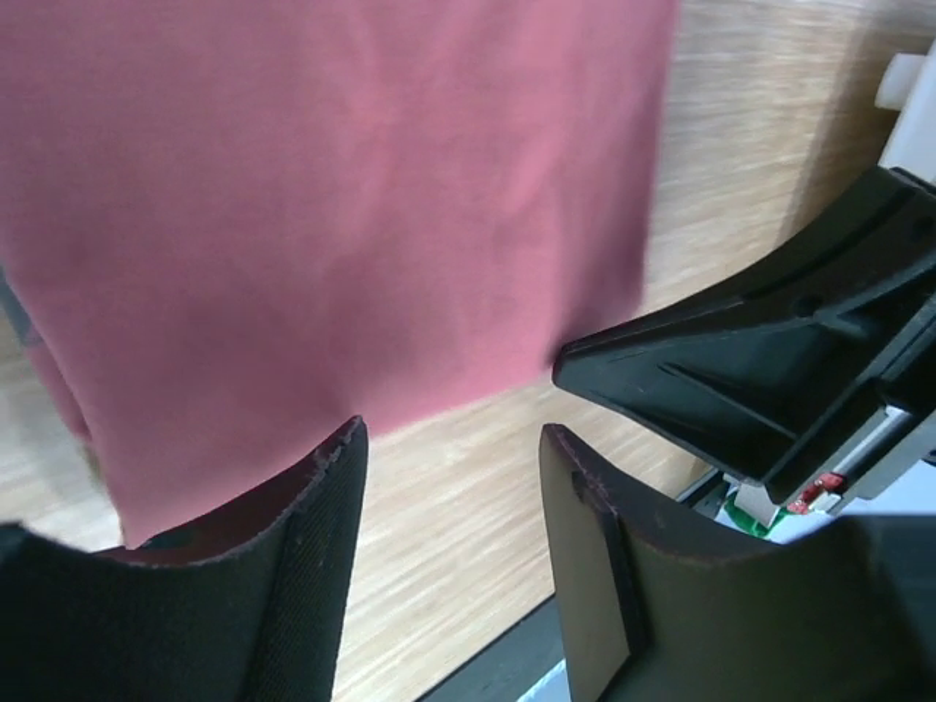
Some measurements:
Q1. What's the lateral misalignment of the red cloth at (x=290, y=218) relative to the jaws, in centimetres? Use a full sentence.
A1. With respect to the gripper tips, the lateral displacement of the red cloth at (x=290, y=218) is 4.2 centimetres to the left.

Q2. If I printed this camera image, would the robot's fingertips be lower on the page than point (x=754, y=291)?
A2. Yes.

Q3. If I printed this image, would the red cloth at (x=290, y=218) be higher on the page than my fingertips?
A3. Yes.

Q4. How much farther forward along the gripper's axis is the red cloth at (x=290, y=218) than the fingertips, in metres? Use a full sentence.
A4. For the fingertips to be even with the red cloth at (x=290, y=218), the arm must advance 0.039 metres.

